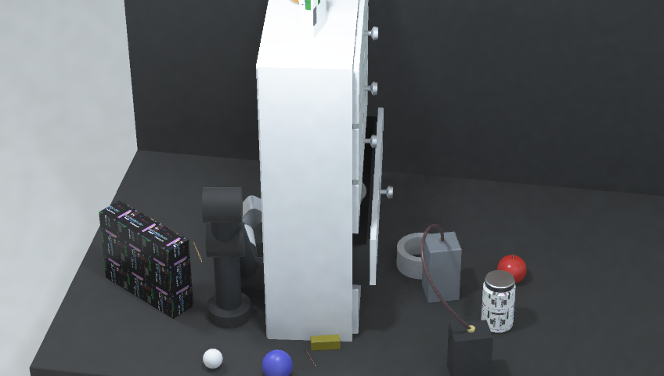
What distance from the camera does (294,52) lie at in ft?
9.752

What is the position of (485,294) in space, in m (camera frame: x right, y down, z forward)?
(0.315, 0.218, 3.260)

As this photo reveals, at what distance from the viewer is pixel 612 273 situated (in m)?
3.468

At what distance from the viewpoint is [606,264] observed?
3.497 metres

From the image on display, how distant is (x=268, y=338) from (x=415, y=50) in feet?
2.593

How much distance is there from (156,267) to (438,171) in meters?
0.833

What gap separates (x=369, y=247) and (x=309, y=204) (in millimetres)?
163

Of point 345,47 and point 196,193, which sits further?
point 196,193

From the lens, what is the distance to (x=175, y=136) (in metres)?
3.895

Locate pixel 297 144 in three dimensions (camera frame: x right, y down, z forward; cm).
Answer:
(-6.5, -8.3, 301.9)

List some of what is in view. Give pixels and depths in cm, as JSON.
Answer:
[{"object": "ball", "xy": [212, 358], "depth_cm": 319.1}, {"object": "block", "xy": [325, 342], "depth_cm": 325.0}]

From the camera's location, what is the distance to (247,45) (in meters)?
3.715

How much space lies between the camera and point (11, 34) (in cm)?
565.9

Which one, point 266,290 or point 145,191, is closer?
point 266,290

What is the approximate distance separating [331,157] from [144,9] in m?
0.881

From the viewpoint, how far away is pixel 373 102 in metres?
3.745

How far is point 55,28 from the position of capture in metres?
5.696

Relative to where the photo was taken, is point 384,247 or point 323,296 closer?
point 323,296
